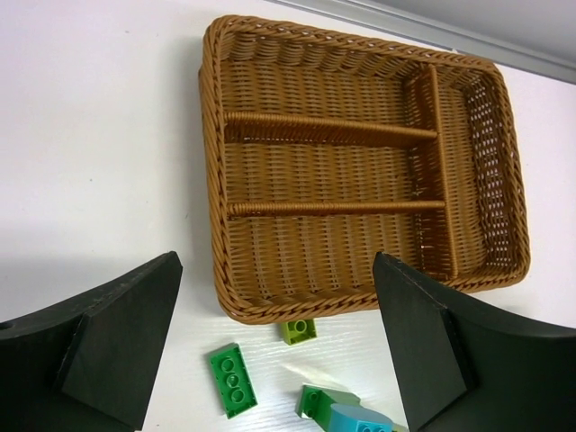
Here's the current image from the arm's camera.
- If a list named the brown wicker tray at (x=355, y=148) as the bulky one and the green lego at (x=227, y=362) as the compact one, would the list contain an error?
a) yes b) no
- b) no
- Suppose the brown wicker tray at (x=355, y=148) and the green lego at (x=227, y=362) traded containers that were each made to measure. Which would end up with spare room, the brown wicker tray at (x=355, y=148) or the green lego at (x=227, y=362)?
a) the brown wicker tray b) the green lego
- b) the green lego
